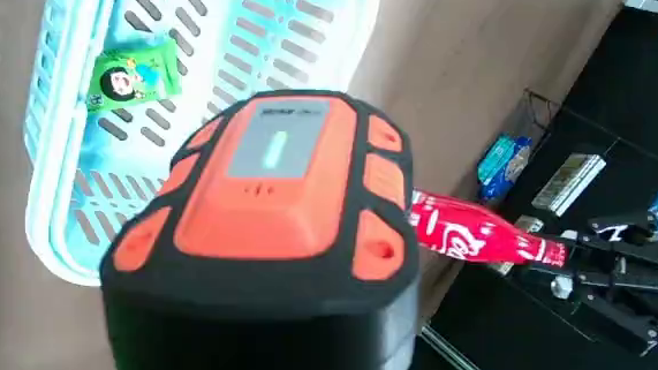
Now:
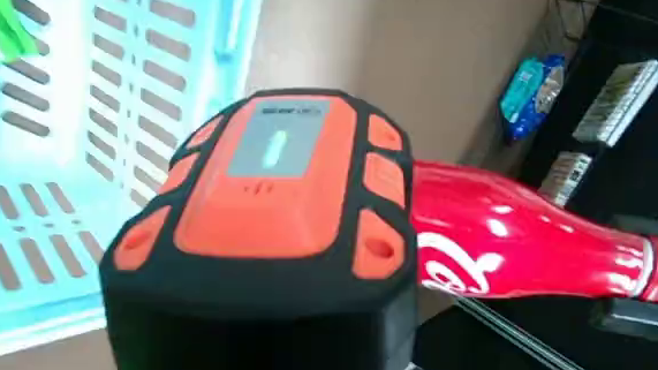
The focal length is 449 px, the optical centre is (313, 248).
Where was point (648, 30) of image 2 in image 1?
[595, 131]
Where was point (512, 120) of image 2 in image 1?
[485, 183]
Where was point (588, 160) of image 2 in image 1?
[540, 225]
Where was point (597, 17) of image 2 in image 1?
[560, 113]
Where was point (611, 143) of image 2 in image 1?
[558, 214]
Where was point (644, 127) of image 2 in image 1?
[586, 205]
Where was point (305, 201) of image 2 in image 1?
moved
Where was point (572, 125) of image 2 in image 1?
[531, 195]
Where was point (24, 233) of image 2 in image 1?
hidden
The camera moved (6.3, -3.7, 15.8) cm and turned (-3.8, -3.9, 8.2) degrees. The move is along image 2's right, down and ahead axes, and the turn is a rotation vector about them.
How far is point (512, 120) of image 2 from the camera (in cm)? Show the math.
Match in image 1: (485, 183)
Lens distortion: small
Corrected for the turn = (485, 183) rotated by (3.8, 3.9, -8.2) degrees = (510, 123)
Shift in y = 123 − 120 = 3 px, too small to triangulate
Estimated depth ≈ 89.3 cm
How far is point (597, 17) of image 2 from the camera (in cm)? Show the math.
Match in image 1: (560, 113)
Lens distortion: small
Corrected for the turn = (560, 113) rotated by (3.8, 3.9, -8.2) degrees = (583, 35)
Shift in y = 35 − 17 = 18 px
Pixels from centre = 35 − 248 = -213 px
Depth = (focal length × move down − pixels from centre × move ahead) / shift = (449 × (-3.7) − (-213) × 15.8) / 18 = (-1661.3 − (-3365.4)) / 18 = 1704.1 / 18 = 94.7 cm
